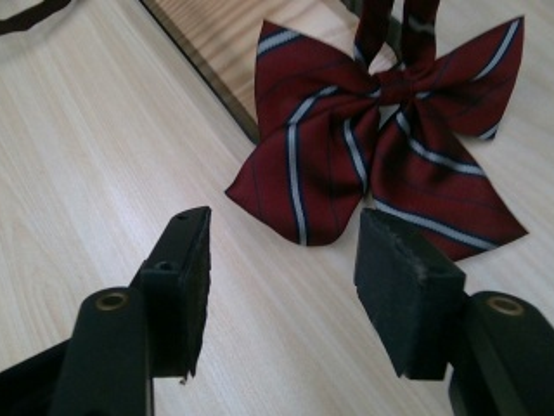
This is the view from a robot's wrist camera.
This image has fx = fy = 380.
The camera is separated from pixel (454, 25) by 23 cm.
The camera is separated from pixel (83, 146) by 25 cm.
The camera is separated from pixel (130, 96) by 25 cm.
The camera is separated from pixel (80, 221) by 24 cm.
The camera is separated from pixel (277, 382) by 20 cm.
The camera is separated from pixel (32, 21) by 27 cm.
